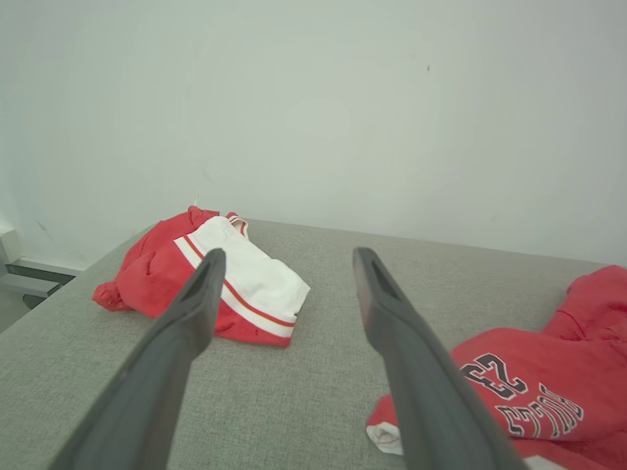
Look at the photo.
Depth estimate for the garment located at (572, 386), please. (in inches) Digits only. 8
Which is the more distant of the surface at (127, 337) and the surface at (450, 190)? surface at (450, 190)
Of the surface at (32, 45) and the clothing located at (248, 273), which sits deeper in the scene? surface at (32, 45)
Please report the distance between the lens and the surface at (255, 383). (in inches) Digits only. 9
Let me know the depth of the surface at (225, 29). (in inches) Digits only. 22
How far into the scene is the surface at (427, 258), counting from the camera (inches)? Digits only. 17
